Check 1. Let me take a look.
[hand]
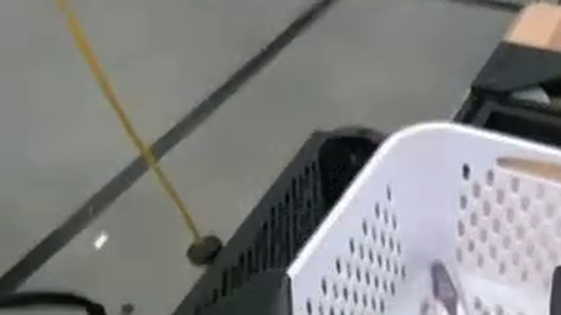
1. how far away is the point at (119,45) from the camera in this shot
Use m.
2.36 m
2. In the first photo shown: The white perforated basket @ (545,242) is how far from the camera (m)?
0.26 m
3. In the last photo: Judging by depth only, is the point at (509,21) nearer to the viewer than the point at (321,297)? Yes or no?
no
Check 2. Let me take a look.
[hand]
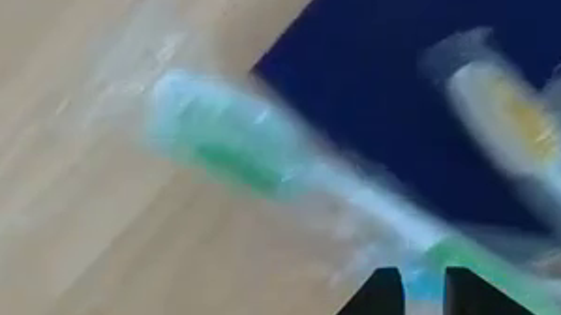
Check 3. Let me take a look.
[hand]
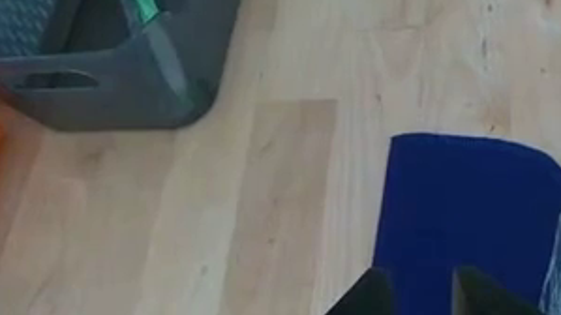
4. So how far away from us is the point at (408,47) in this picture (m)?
0.33 m
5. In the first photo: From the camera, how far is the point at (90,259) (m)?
1.53 m
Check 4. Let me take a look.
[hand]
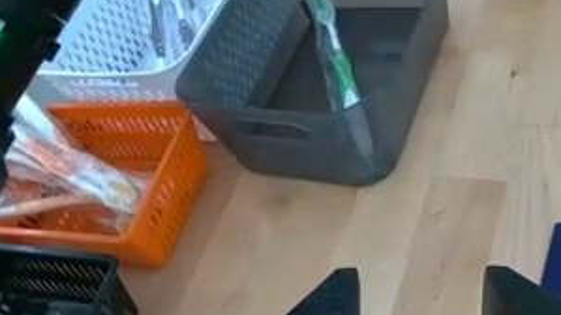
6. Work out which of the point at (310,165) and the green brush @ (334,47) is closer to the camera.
the point at (310,165)
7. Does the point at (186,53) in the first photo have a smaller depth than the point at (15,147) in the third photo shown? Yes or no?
no
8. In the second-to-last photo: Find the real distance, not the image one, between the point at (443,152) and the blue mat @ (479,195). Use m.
0.03 m
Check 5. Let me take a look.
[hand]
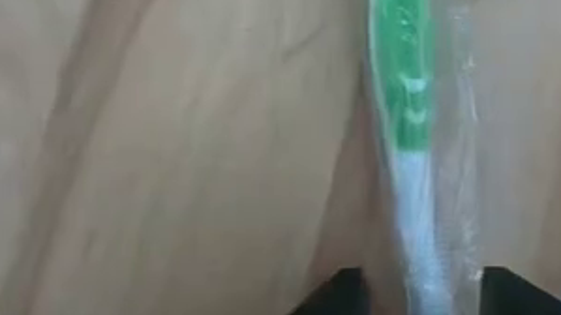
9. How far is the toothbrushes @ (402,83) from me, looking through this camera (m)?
0.11 m
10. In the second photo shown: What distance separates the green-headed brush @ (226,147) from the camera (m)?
0.16 m
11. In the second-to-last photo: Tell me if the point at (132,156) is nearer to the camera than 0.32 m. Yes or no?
no
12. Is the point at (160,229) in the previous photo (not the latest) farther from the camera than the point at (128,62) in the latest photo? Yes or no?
yes
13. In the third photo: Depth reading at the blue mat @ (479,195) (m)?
0.28 m
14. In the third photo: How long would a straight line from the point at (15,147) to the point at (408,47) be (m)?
0.25 m
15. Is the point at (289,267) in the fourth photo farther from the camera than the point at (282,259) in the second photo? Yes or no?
yes
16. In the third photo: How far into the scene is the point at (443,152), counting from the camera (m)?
0.30 m
